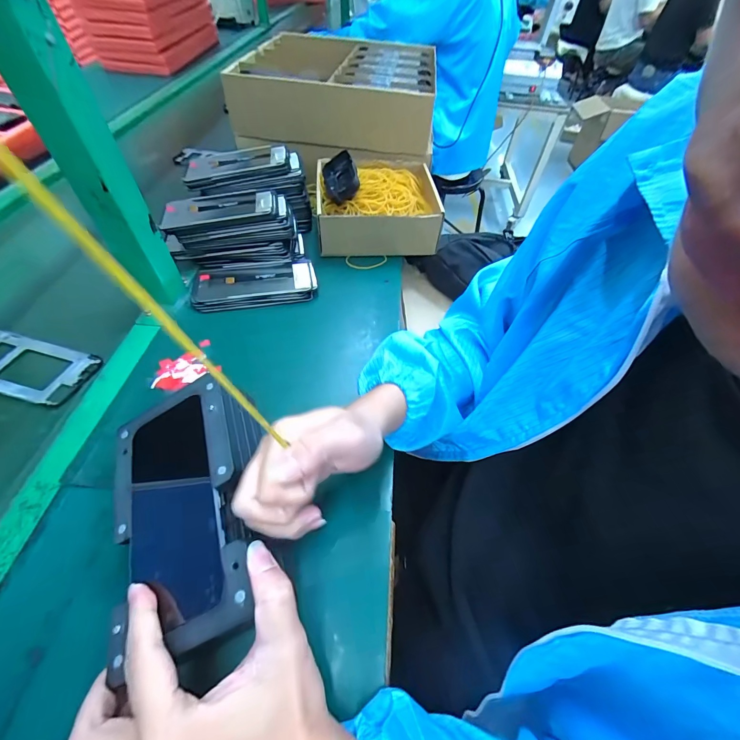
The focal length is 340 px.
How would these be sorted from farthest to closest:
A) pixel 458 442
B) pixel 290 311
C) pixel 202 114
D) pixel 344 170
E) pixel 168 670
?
pixel 202 114
pixel 344 170
pixel 290 311
pixel 458 442
pixel 168 670

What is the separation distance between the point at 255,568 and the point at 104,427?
0.26 meters

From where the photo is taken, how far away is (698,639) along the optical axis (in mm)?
136

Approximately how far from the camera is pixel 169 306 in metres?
0.45

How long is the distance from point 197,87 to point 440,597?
1498 mm

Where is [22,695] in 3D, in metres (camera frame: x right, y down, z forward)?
(-0.239, 0.223, 0.232)

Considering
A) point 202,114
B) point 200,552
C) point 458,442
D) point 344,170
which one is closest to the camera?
point 200,552

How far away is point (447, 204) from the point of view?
6.613 feet

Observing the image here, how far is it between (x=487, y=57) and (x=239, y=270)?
1265mm

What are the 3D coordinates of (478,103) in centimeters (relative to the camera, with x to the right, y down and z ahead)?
(39.4, -96.4, 122.5)

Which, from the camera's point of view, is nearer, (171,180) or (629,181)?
(629,181)

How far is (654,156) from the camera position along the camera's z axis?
0.19 m

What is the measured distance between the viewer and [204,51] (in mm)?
1334

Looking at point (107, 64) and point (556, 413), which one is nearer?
point (556, 413)

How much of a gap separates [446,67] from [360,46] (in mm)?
554

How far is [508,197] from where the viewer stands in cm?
230.9

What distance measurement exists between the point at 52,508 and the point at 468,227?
2.25 m

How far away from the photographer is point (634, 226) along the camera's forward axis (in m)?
0.21

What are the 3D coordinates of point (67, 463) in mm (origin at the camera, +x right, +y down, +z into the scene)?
(-291, 90, 326)

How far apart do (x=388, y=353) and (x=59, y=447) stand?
346mm

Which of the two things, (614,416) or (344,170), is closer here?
(614,416)

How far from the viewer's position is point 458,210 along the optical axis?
6.750ft

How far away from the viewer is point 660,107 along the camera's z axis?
207 millimetres
